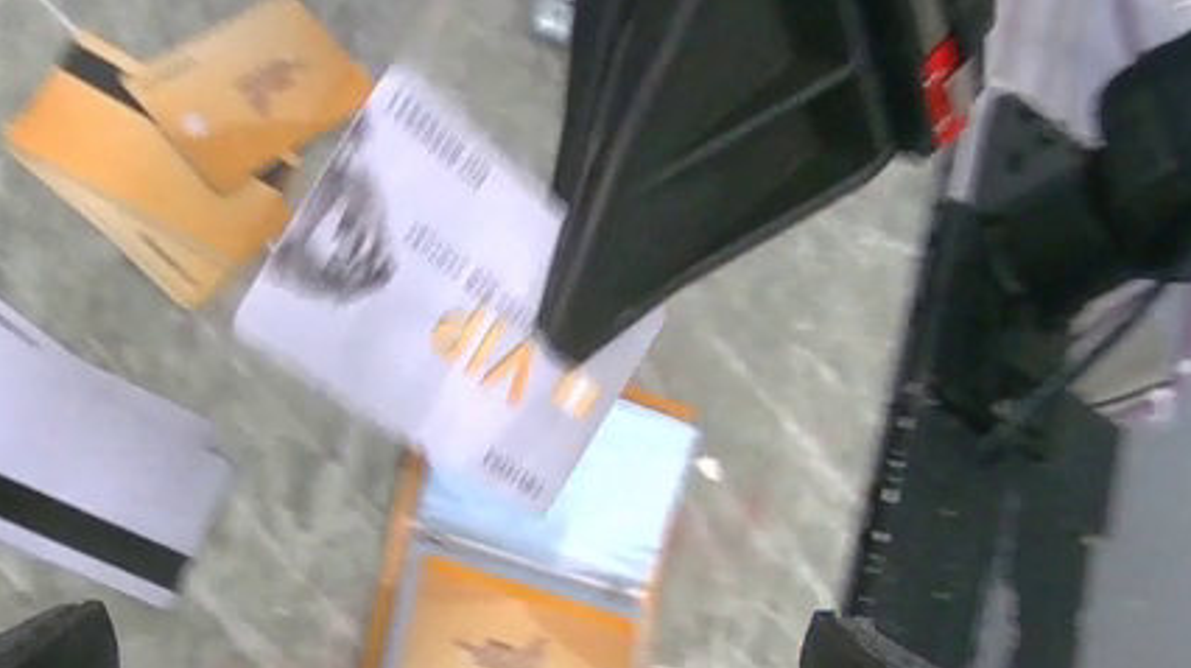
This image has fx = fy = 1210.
Does the orange-tan VIP card at pixel <264, 82> measure less than 5.2 inches from side to side?
Answer:
yep
